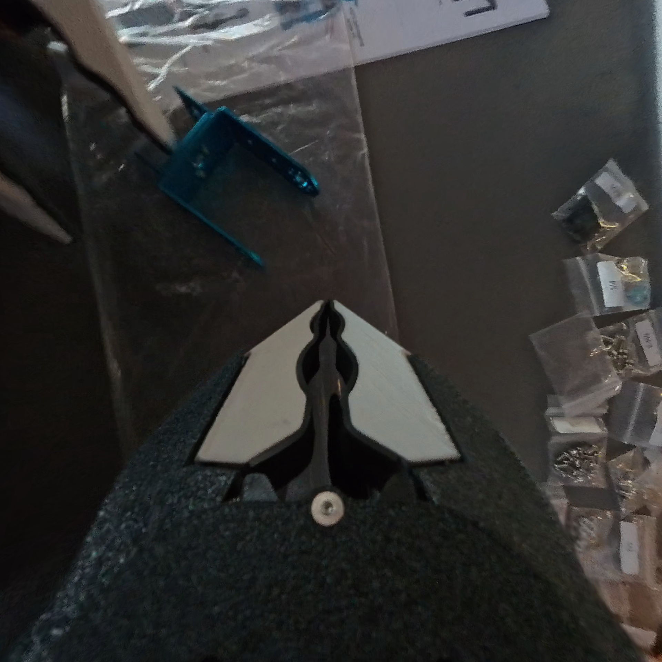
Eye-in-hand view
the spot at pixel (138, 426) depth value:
166 mm
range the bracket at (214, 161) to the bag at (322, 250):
83 mm
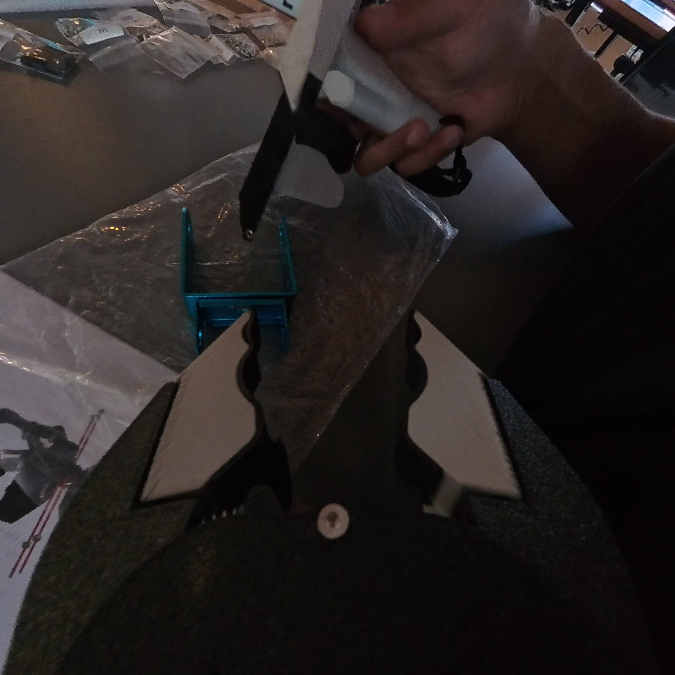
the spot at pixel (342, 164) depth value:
196 mm
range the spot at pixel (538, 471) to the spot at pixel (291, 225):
194 mm
